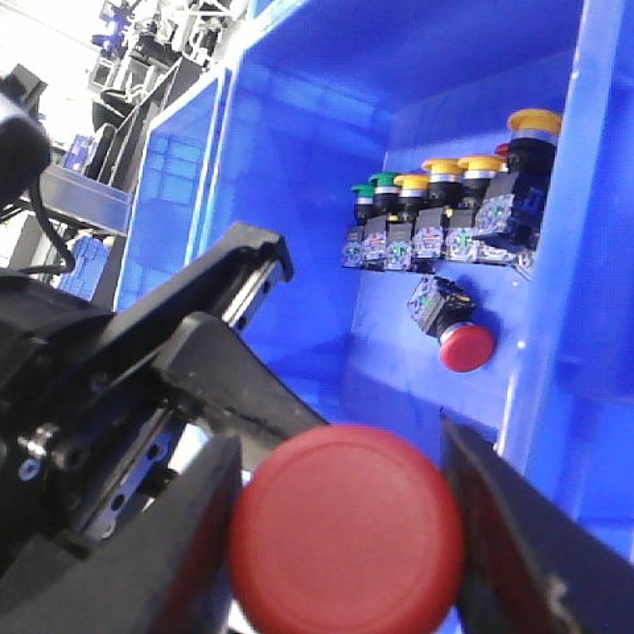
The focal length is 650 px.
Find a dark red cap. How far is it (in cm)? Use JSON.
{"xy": [346, 528], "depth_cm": 9.2}
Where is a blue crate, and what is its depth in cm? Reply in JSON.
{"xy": [613, 390], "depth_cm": 18.6}
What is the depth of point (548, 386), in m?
0.177
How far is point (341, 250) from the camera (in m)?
0.607
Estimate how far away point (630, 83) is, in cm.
17.7
